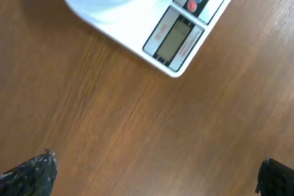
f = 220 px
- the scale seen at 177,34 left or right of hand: right
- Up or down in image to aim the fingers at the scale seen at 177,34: up
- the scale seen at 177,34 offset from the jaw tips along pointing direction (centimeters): 22
